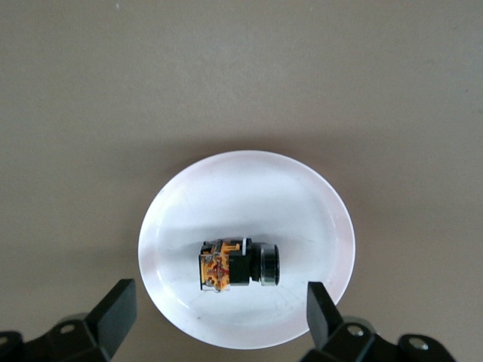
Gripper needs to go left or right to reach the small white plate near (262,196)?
right
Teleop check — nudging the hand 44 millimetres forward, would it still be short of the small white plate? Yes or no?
yes
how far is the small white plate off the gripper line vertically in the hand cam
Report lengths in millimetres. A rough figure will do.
up 36 millimetres
